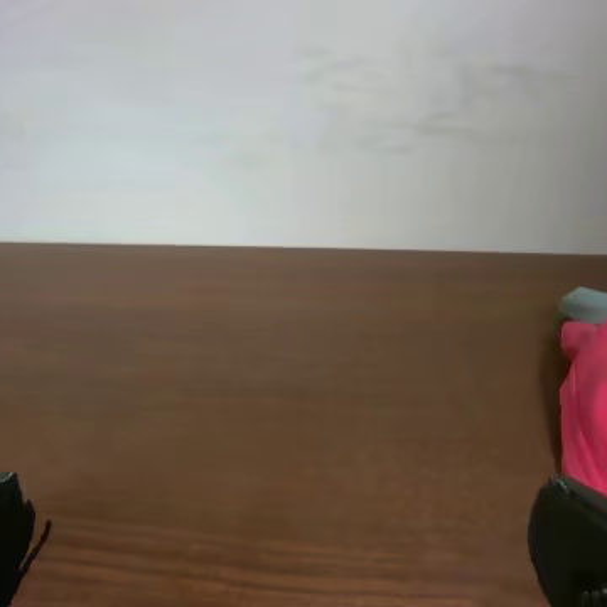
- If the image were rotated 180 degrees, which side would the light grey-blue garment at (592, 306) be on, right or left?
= left
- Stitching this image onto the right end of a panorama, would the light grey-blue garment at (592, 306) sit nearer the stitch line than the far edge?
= no
